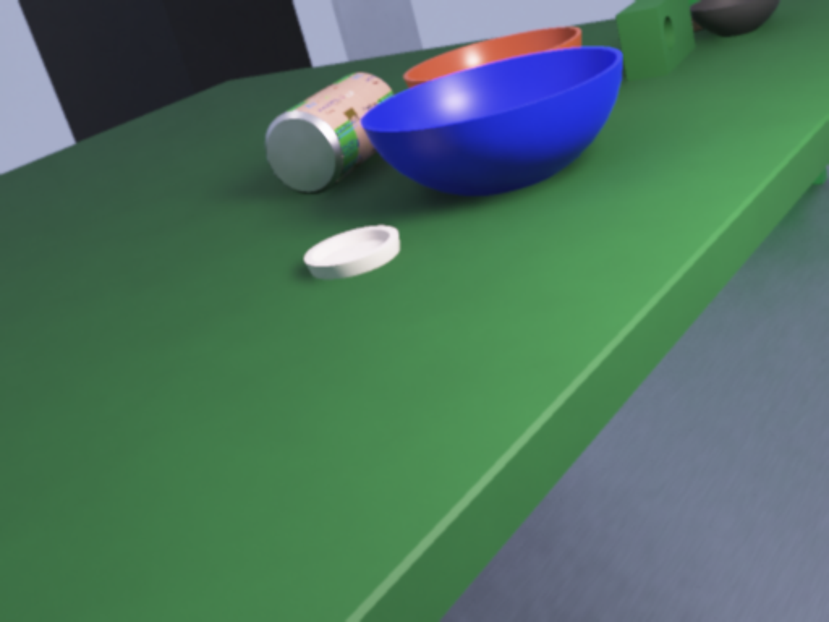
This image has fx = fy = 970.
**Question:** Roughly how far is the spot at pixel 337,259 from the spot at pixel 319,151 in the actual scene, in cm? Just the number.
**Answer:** 17.1

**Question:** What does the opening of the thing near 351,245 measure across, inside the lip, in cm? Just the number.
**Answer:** 4.8

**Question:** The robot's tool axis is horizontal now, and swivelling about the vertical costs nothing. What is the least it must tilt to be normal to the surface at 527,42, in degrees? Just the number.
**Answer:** 15

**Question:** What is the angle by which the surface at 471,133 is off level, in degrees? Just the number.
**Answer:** 76

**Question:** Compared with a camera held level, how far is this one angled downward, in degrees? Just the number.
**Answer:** 22

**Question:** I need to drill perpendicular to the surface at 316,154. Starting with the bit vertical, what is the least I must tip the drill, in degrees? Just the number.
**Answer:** 90

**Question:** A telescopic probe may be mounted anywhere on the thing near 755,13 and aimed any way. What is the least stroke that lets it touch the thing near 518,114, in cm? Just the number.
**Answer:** 23.7

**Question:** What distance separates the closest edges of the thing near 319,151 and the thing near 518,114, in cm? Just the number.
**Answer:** 5.2

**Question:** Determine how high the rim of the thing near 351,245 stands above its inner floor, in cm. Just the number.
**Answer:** 0.7

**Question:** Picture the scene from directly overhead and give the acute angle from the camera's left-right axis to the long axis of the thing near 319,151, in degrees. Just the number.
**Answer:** 68

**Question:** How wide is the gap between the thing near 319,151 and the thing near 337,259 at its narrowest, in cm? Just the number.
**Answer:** 13.7

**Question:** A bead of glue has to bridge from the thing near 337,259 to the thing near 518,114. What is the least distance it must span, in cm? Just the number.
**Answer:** 4.2

